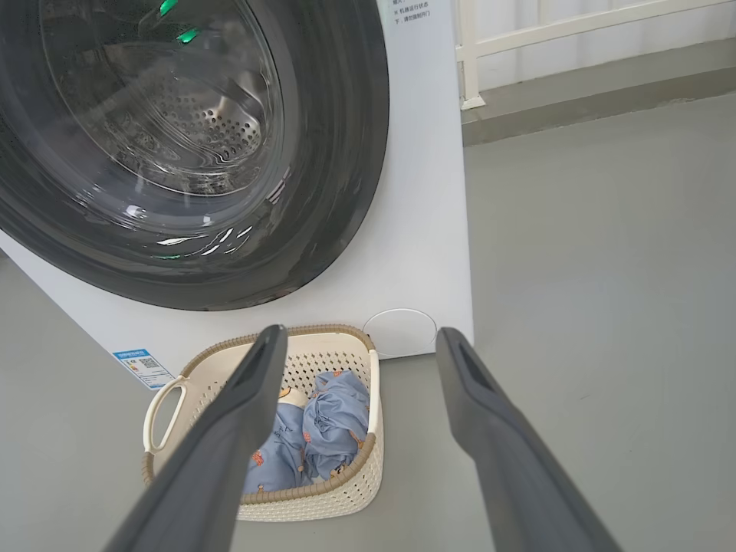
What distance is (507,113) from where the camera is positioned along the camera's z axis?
108.1cm

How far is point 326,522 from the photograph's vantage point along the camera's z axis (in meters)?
0.45

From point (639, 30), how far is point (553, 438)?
127.3 centimetres

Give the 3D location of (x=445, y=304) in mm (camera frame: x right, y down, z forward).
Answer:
(104, 38, 517)

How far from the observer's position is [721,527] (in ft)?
1.22

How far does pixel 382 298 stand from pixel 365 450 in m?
0.20

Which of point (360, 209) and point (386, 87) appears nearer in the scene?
point (386, 87)

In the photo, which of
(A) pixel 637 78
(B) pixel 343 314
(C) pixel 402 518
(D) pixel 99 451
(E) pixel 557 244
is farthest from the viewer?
(A) pixel 637 78

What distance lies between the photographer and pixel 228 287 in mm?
448

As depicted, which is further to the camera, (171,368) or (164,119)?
(171,368)

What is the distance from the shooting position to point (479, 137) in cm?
111.9

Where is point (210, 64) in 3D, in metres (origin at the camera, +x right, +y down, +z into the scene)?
(-0.155, -0.209, 0.367)

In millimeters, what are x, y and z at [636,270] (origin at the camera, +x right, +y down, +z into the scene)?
(439, -10, 640)

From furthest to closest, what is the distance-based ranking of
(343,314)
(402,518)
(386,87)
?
1. (343,314)
2. (402,518)
3. (386,87)

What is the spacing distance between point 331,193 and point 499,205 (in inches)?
24.18

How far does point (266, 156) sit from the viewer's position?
0.40 meters

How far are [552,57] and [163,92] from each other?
121.6 cm

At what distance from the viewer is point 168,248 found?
1.442 feet

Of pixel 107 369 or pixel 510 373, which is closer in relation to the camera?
pixel 510 373

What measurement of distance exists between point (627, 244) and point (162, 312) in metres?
0.77

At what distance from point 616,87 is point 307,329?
3.529 feet

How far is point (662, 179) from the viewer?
0.80m

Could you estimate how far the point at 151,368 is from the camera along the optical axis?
24.16 inches
